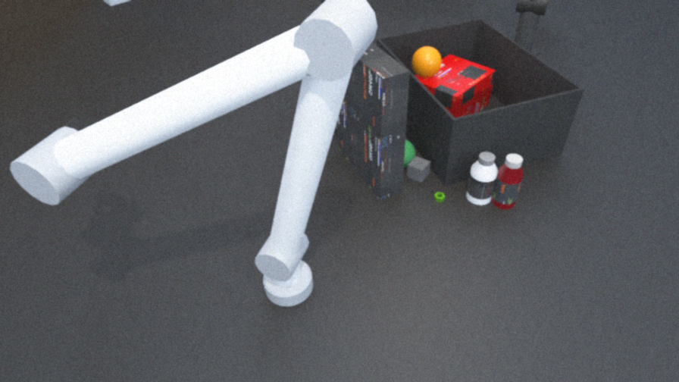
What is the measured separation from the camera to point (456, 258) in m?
0.862

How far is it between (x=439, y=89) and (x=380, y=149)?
31.6cm

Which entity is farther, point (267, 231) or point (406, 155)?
point (406, 155)

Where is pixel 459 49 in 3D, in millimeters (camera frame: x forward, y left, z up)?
(1276, -330, 388)

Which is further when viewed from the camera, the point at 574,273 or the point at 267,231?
the point at 267,231

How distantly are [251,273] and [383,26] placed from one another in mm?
1121

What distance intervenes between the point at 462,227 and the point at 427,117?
0.252m

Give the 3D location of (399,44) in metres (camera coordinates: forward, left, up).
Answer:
(1.206, -0.156, 0.381)

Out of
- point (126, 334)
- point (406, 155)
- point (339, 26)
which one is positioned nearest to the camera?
point (339, 26)

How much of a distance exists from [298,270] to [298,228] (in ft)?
0.435

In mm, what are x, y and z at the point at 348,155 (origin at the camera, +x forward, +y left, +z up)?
(1072, -22, 81)

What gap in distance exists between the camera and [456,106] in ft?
3.624

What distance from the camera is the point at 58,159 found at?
52.7cm

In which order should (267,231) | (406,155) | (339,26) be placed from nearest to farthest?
(339,26) < (267,231) < (406,155)

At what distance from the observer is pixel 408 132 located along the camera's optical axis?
1.130m

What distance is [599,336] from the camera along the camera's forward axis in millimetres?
734

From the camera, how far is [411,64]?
1.255 m

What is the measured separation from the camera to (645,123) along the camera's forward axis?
3.758 feet

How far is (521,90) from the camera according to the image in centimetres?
114.3

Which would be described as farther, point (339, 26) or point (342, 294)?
point (342, 294)

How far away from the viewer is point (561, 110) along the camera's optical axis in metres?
0.975

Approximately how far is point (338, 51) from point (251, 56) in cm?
9.3

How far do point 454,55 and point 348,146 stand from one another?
0.463m
